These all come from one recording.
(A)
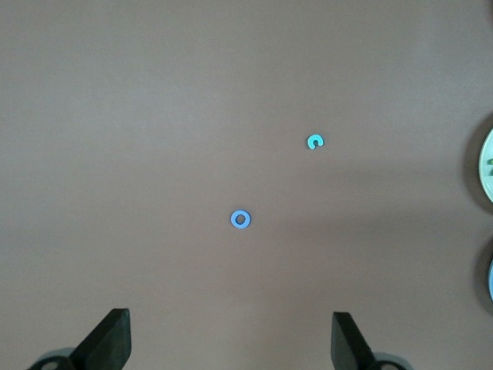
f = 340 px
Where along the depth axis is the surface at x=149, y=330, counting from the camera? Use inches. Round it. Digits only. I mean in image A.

25

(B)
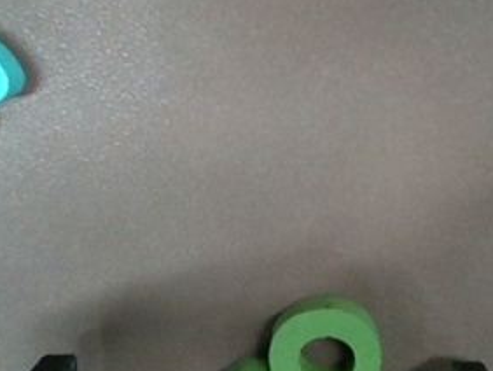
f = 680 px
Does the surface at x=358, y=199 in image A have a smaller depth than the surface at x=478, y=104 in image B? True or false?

False.

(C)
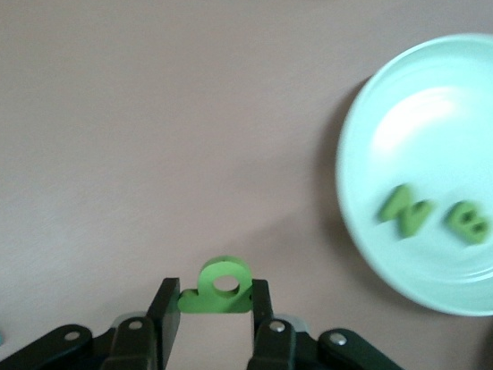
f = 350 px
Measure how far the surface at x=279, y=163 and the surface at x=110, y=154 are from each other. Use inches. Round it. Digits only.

5

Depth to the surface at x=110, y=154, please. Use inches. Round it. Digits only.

10

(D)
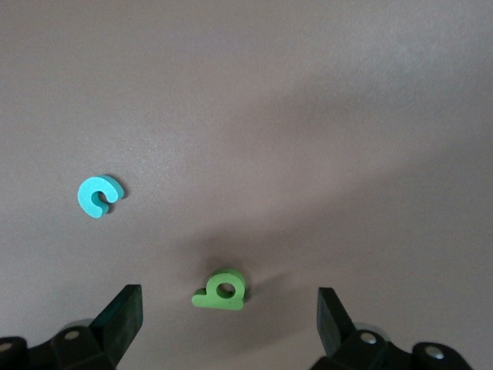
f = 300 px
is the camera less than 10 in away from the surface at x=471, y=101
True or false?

True.

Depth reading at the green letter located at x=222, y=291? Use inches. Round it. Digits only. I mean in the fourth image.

7

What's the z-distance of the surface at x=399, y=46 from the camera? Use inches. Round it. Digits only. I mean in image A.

22

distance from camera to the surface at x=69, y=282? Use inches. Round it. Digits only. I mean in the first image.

25

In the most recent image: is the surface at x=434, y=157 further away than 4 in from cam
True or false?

True.

